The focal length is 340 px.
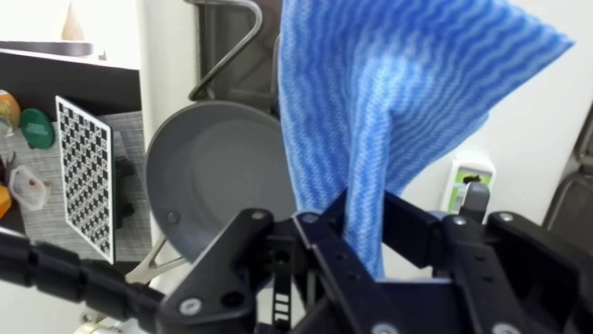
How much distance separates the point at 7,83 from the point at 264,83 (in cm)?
66.9

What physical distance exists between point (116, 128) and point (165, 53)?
1.130 feet

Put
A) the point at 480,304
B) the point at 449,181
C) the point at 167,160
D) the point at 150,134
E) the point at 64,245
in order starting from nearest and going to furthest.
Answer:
1. the point at 480,304
2. the point at 449,181
3. the point at 167,160
4. the point at 150,134
5. the point at 64,245

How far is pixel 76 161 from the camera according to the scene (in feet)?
2.27

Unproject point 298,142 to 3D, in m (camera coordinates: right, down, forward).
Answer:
(0.000, -0.012, 0.156)

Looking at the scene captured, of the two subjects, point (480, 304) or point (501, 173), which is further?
point (501, 173)

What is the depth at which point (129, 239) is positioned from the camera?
75.0cm

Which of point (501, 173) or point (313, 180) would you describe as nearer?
point (313, 180)

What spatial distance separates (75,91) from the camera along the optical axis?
2.202ft

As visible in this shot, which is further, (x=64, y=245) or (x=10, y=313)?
(x=64, y=245)

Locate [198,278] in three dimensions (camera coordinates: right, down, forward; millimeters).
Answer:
(-27, 30, 93)

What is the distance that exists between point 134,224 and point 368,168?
71.9cm

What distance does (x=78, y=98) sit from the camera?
0.67 m

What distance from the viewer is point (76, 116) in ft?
2.12

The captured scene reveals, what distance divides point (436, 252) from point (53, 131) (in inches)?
33.28

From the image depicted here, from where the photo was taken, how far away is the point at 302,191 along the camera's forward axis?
0.527 ft

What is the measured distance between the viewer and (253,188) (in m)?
0.39

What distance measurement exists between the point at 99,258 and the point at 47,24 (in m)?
1.34

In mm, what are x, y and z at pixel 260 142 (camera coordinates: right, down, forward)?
(-40, -27, 352)

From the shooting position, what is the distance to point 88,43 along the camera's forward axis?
151.3cm

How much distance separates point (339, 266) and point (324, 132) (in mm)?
77

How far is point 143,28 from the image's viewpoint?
1.261ft

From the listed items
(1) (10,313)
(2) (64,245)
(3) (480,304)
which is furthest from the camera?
(2) (64,245)
